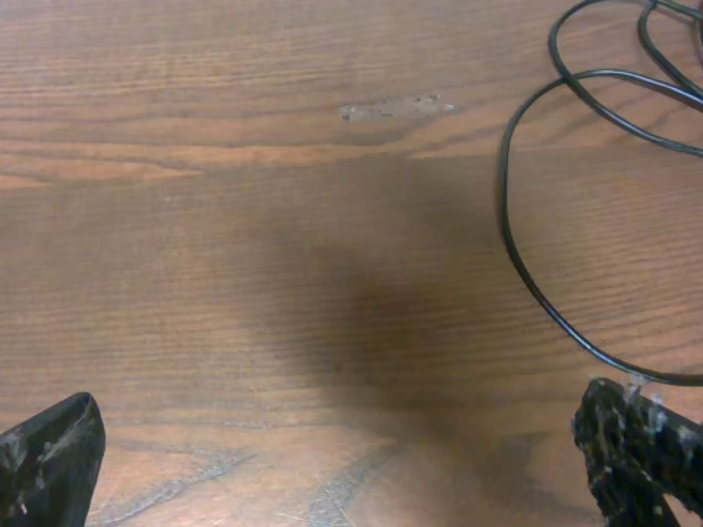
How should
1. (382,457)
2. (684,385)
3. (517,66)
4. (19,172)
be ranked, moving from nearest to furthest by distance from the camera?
(382,457) → (684,385) → (19,172) → (517,66)

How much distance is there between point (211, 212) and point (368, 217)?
102 mm

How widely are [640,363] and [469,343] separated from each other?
3.83 inches

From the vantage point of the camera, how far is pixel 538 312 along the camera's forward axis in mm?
289

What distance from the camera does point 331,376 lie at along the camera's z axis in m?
0.269

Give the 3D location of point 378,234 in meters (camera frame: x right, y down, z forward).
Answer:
(0.017, -0.018, 0.305)

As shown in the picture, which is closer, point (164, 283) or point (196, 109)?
point (164, 283)

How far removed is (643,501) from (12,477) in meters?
0.102

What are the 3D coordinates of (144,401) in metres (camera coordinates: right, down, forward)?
(-0.116, 0.077, 0.259)

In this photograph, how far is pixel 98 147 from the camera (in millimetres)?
325

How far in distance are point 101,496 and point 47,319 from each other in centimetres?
10.8

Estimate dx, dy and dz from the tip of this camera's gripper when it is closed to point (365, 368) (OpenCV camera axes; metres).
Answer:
(0.013, 0.025, 0.176)

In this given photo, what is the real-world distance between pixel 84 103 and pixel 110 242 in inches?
4.80

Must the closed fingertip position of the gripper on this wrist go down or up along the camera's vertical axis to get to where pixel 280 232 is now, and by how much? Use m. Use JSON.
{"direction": "up", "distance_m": 0.055}

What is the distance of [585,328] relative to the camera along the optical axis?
11.24 inches

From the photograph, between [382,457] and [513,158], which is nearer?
[382,457]

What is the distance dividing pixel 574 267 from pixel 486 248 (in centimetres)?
5.4

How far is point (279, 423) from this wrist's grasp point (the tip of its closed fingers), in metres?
0.174

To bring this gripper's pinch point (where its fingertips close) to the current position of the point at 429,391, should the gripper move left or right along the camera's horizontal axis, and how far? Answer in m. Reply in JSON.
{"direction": "right", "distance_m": 0.049}

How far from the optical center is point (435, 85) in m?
0.356

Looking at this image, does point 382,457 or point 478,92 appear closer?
point 382,457

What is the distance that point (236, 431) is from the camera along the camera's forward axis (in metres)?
0.255

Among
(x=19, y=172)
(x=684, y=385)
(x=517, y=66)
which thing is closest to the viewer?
(x=684, y=385)

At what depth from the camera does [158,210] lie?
307mm

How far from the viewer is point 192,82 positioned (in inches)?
13.79

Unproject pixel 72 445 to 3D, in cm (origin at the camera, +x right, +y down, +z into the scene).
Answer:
(-5.0, 3.3, 8.3)

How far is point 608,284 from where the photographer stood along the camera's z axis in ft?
0.975
